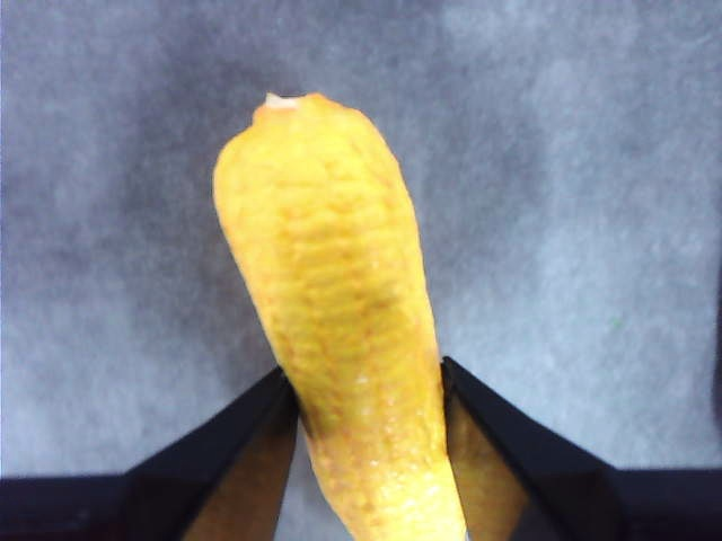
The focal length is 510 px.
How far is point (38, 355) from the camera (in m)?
0.14
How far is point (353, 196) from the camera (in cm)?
11.0
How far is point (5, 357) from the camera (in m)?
0.14
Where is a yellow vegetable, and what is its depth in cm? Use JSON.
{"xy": [314, 207], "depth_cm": 10.8}
